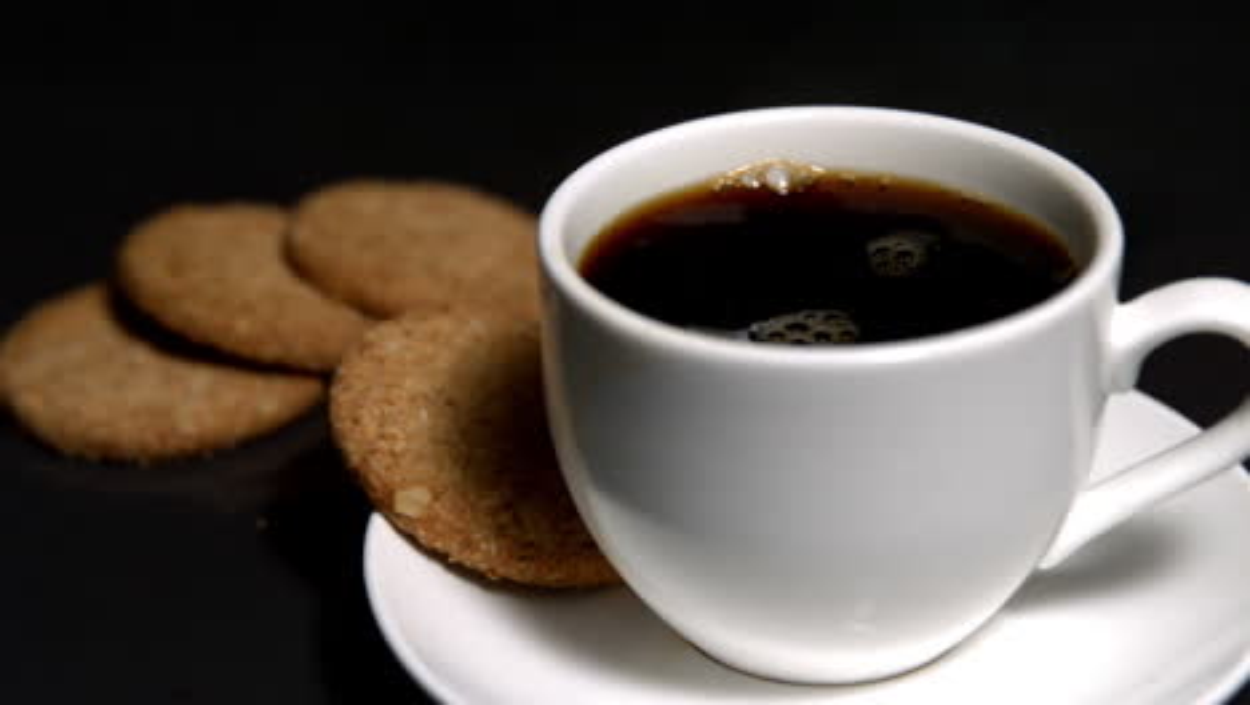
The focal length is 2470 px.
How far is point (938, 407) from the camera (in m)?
0.32
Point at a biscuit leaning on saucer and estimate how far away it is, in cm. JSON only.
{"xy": [463, 447], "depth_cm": 39.3}
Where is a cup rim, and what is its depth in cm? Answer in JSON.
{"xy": [831, 351], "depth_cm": 31.2}
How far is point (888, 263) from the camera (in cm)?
35.4
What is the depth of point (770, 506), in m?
0.33
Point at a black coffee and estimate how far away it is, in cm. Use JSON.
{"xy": [826, 260], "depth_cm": 35.7}
